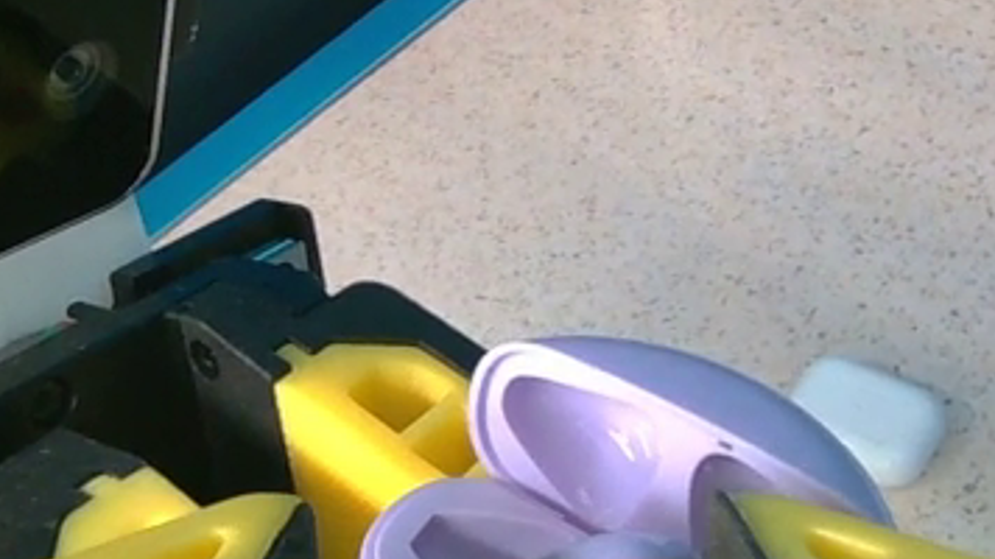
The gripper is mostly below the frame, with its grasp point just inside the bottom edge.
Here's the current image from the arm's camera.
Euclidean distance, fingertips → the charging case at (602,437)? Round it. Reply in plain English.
Measured at the fingertips, my distance to the charging case at (602,437) is 2 cm.

